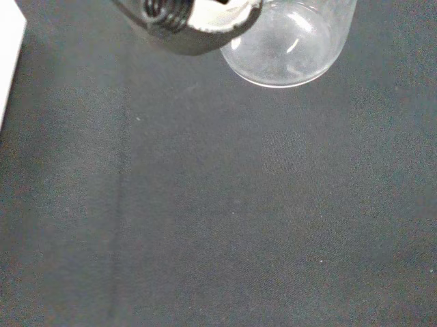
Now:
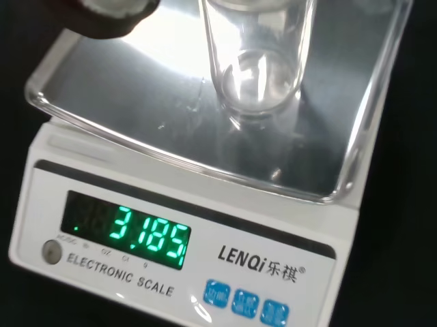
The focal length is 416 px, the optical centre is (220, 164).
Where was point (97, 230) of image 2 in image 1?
out of view
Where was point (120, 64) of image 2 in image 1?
out of view
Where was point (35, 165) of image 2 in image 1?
out of view
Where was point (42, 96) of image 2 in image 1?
out of view
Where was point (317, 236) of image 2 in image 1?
out of view
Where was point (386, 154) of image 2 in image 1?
out of view
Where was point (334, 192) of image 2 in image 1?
out of view
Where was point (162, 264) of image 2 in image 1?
out of view
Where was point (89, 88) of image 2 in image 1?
out of view
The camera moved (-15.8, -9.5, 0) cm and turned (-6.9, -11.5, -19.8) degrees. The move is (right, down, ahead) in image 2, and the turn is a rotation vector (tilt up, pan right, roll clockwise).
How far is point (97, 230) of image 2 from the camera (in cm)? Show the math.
Match in image 1: out of view, so can't triangulate
Estimated depth ~ 24.0 cm
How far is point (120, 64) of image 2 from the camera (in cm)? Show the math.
Match in image 1: out of view, so can't triangulate
Estimated depth ~ 25.5 cm
